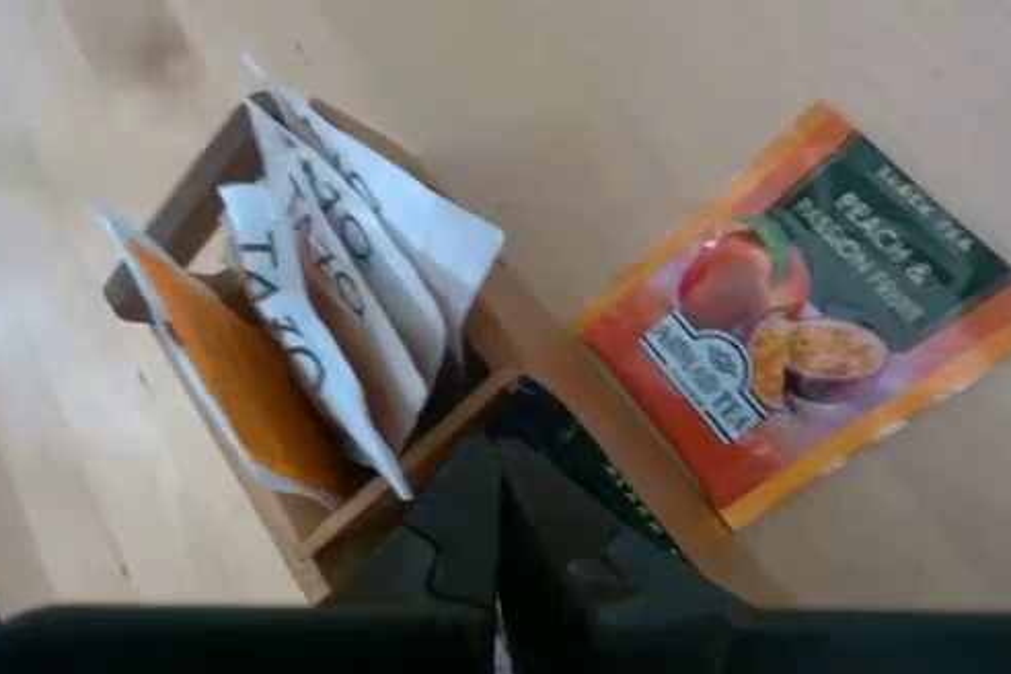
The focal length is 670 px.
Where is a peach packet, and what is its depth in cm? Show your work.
Location: (827, 309)
Endpoints: (722, 197), (899, 429)
Size in pixels = sqrt((899 - 722)^2 + (429 - 197)^2) = 292 px
Actual size: about 6.5 cm
Depth = focal length * actual size / size in pixels = 670 * 6.5 / 292 = 14.9 cm
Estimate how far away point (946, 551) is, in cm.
13.8
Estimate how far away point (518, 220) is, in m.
0.185
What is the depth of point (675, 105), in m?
0.166
